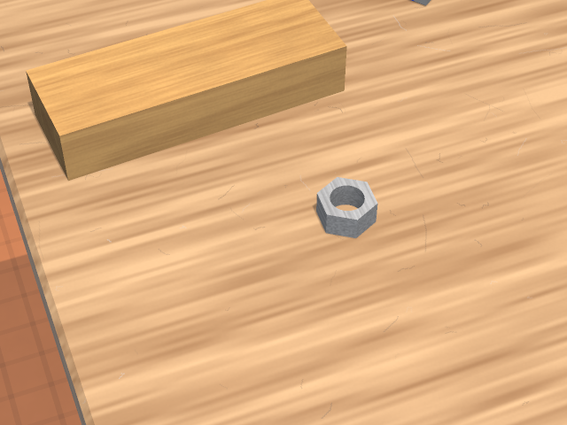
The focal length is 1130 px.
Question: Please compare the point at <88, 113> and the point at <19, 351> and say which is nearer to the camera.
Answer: The point at <88, 113>, by the look of it.

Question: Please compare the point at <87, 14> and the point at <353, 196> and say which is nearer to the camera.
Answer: The point at <353, 196>, by the look of it.

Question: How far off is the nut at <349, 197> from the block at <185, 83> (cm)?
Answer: Best guess: 6.3cm.

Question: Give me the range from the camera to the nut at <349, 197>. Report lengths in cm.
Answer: 34.6cm.

